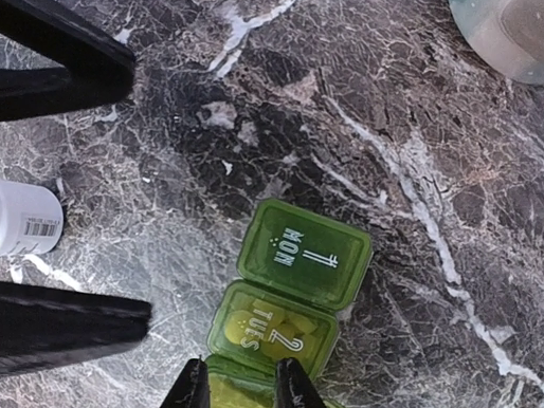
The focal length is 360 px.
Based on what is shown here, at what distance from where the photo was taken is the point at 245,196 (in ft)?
0.470

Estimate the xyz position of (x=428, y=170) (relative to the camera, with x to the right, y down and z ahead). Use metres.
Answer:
(0.064, -0.013, 0.138)

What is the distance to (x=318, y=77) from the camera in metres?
0.143

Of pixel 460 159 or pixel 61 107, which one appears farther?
pixel 460 159

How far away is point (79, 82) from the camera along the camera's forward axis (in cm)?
7.0

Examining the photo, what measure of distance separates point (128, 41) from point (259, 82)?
68mm

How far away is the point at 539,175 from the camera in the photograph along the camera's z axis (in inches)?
5.27

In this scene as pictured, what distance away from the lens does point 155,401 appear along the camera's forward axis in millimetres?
141

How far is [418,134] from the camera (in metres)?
0.139

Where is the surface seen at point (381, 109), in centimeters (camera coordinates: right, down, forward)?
(4.5, -3.8, 14.1)

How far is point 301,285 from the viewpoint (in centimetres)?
11.6

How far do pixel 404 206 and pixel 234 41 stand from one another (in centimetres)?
10.0

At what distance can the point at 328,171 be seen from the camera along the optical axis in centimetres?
14.1

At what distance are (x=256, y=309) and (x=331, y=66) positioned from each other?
101 millimetres

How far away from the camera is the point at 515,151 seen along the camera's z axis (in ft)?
0.444

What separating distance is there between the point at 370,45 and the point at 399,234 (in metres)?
0.080

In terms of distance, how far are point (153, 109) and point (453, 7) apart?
0.474 ft

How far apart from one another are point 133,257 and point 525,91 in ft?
0.632

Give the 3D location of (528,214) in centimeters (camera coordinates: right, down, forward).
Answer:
(11.4, 0.5, 13.4)

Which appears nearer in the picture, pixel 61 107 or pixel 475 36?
pixel 61 107
